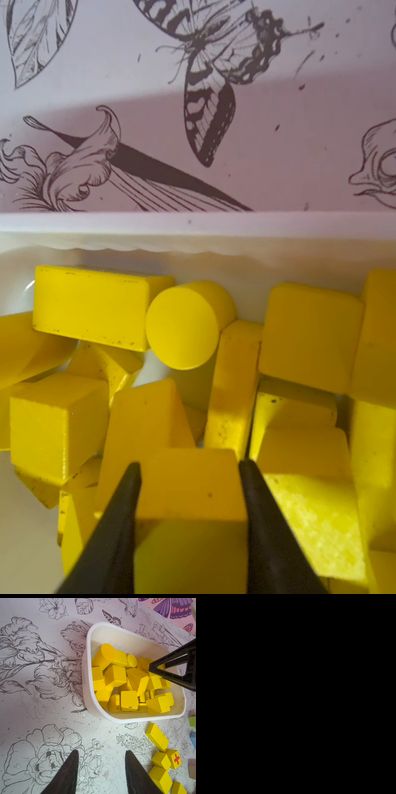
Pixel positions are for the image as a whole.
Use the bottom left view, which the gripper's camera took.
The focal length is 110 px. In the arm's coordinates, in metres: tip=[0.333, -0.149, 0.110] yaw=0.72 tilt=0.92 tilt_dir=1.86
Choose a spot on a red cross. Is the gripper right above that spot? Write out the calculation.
Red cross: pixel (175, 759)
Spot straight below the gripper: (72, 747)
Error right in the image ≈ 0.225 m
Error up in the image ≈ -0.033 m
Image right, in the arm's axes = (cos(yaw), sin(yaw)) = (cos(0.72), sin(0.72)) = (0.752, 0.659)
Image up, in the arm's axes = (-sin(yaw), cos(yaw)) = (-0.659, 0.752)
Move = error right * image right + error up * image up = 0.225 * (0.752, 0.659) + (-0.033) * (-0.659, 0.752) = (0.191, 0.123) m
Goal = tip + move = (0.333, -0.149) + (0.191, 0.123) = (0.524, -0.026) m
Distance to move = sqrt(0.191^2 + 0.123^2) = 0.227 m
Lined up (within 0.02 m)? 0.227 >= 0.02, so no
